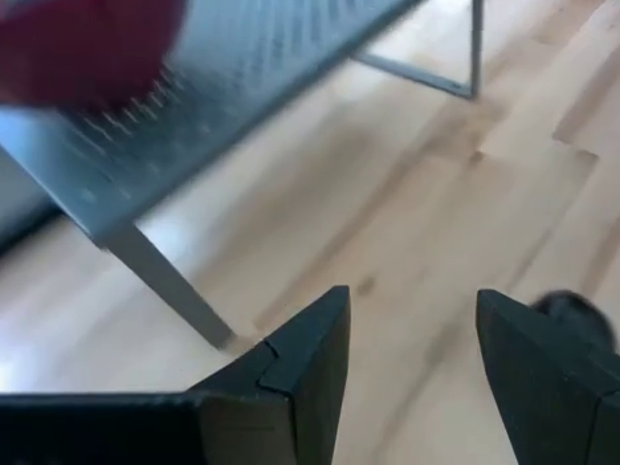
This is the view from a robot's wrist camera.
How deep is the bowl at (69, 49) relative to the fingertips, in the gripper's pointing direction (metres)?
0.087 m
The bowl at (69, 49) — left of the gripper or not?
Yes
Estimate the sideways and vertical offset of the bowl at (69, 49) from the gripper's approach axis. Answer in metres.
0.133 m left and 0.065 m up
